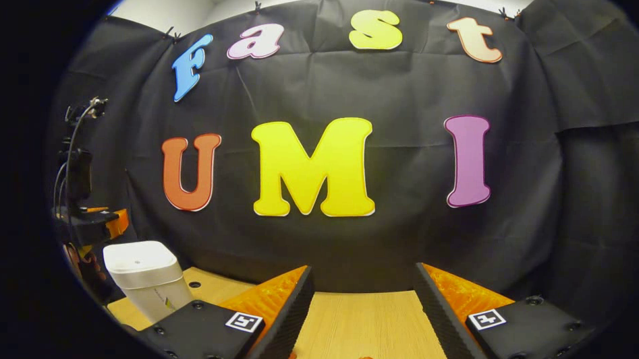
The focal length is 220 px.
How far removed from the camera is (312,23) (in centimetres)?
62.7

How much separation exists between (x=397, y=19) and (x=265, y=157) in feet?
2.539

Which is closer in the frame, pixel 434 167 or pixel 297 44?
pixel 434 167

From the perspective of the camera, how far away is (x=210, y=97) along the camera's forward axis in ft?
2.164

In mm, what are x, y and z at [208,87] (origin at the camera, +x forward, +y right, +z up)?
(658, -435, 372)

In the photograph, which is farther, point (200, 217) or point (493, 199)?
point (200, 217)

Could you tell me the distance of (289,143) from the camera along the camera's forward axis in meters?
0.604

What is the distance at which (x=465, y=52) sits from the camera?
1.752ft

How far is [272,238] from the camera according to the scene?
0.627 metres

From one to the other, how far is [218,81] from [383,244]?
0.835 metres

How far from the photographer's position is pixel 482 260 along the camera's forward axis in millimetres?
526

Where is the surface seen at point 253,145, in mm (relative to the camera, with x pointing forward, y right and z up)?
(631, -205, 115)

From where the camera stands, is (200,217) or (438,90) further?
(200,217)

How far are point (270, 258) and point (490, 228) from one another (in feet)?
2.349

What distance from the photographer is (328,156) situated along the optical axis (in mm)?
578

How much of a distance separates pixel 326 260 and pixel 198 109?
0.732 m

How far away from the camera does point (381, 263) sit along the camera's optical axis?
59.0 centimetres
